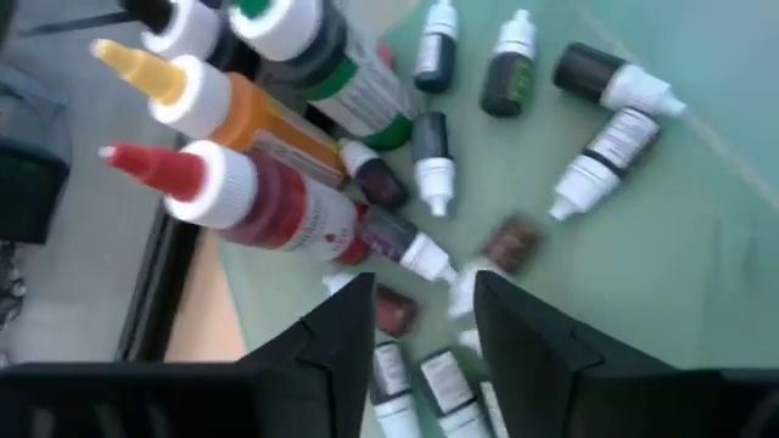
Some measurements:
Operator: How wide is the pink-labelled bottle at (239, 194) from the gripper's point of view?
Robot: About 0.03 meters.
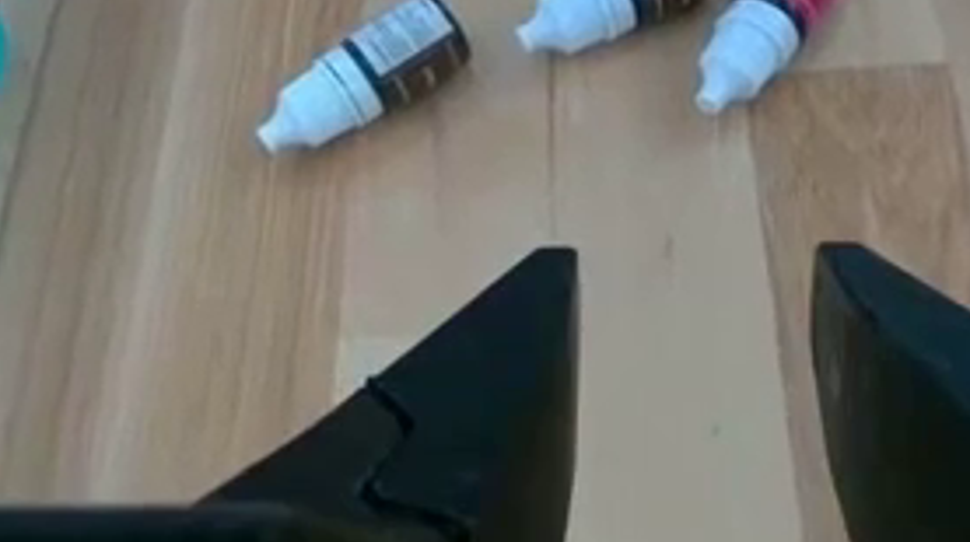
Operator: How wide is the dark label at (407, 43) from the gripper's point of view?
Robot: About 0.02 meters.
